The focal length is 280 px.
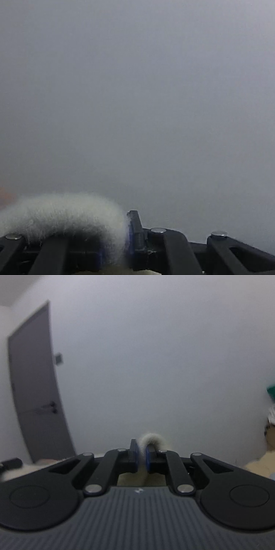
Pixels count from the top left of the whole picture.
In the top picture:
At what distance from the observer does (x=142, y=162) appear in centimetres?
115.6

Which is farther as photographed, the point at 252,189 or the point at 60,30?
the point at 252,189

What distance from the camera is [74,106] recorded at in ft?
3.601

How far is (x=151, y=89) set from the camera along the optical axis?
110.6 centimetres

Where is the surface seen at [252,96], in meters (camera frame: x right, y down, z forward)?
(0.504, -0.188, 1.137)

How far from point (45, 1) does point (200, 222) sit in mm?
1197

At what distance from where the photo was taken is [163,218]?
3.966 feet

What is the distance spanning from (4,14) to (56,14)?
9.39 inches

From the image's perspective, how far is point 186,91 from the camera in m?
1.116

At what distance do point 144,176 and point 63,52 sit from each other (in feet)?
2.022

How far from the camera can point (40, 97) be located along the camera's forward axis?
1081mm

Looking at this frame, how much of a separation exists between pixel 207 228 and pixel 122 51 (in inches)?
34.47

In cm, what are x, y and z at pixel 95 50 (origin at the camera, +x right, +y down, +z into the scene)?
(-16.2, -35.0, 106.5)

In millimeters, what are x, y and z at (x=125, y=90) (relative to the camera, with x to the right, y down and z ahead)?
(-47, -189, 1100)

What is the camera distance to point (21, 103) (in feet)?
3.539

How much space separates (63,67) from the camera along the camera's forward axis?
3.502 ft

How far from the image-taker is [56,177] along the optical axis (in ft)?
3.736

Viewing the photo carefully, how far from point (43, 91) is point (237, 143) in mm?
855

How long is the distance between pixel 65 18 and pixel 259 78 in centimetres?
85.9
